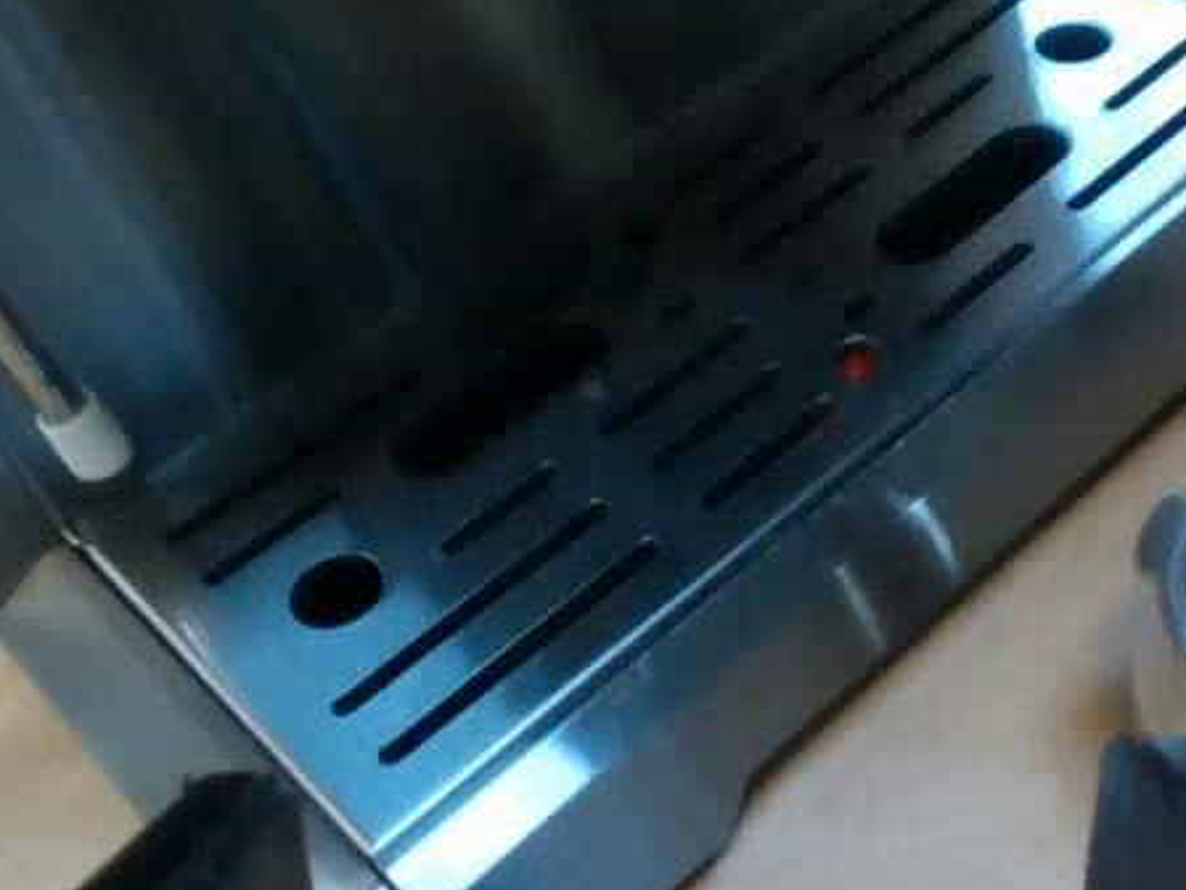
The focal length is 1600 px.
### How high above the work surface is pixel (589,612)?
Its height is 2.2 inches.

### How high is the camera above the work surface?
It's 11.5 inches up.

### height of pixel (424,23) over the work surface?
Its height is 4.5 inches.

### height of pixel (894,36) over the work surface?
Its height is 2.3 inches.

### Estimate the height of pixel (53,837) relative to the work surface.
It's 0.0 inches up.

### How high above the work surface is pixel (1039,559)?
Its height is 0.0 inches.

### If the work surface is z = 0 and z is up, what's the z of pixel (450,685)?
Its height is 2.3 inches.

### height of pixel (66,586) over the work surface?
It's 2.2 inches up.

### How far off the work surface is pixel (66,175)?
Its height is 4.9 inches.

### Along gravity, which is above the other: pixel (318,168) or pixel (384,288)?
Pixel (318,168) is higher.

